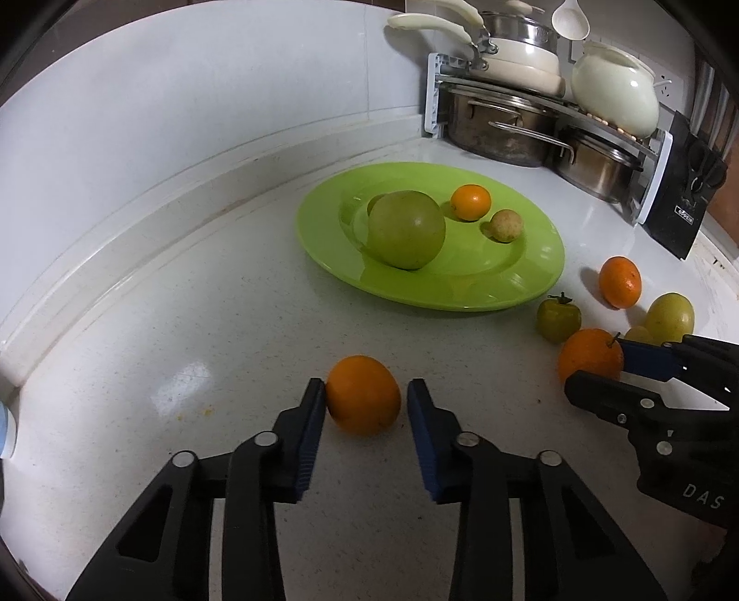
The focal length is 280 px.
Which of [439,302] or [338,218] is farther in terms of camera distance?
[338,218]

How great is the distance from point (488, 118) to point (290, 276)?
376 millimetres

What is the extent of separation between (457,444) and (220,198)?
0.298 metres

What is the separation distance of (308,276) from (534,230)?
0.621 feet

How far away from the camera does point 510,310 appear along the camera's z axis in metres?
0.167

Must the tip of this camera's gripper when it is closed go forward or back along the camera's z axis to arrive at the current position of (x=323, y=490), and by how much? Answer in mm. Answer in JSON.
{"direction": "back", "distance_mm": 27}

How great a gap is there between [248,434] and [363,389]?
0.064 m

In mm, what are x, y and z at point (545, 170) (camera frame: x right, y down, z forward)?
(307, -245, 370)

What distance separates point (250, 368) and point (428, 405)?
98 mm

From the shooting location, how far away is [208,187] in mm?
234

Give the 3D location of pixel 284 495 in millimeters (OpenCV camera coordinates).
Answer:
(-23, 50, 64)

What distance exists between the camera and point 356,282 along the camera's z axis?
15.6 centimetres

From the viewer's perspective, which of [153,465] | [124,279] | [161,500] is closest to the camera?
[161,500]

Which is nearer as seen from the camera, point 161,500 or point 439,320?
point 161,500

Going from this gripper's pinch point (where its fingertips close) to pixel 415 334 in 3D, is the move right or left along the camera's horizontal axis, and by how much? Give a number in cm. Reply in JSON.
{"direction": "right", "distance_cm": 2.8}

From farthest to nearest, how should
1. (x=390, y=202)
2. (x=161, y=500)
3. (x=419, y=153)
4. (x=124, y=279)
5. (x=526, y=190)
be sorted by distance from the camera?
(x=419, y=153) > (x=526, y=190) > (x=124, y=279) > (x=390, y=202) > (x=161, y=500)

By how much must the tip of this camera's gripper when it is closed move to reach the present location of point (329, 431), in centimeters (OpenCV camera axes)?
(-1.7, 1.9, -0.9)

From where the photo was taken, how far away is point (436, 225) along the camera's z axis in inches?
6.35

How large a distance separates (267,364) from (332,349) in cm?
3.7

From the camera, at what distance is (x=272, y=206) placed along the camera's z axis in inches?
10.48

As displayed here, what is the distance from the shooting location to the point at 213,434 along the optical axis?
4.63 inches

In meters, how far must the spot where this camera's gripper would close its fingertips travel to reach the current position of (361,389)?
0.025

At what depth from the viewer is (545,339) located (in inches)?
5.92

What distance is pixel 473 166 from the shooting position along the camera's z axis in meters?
0.343

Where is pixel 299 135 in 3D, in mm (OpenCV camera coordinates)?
(-82, -216, 288)

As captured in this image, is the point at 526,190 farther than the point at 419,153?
No

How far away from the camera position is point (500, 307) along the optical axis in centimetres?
14.6
